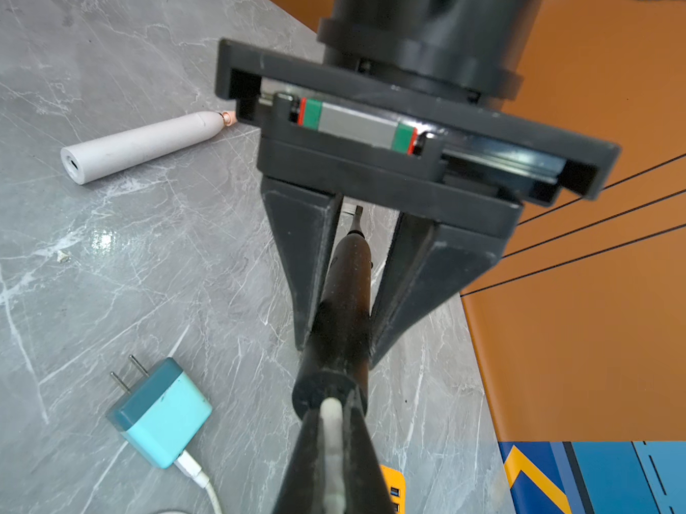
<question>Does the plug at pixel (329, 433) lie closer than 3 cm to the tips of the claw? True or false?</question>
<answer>true</answer>
